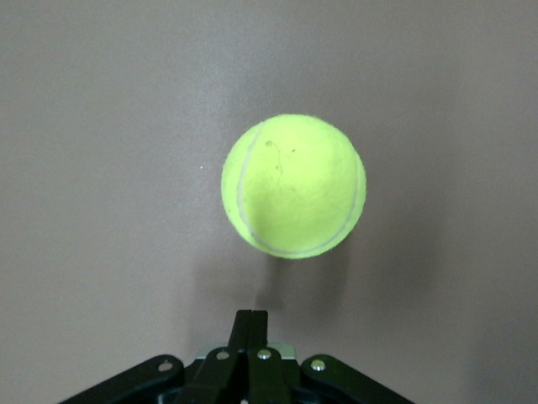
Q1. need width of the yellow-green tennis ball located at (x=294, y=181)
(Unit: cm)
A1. 6.3 cm.

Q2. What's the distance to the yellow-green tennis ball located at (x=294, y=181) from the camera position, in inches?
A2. 5.0 in.

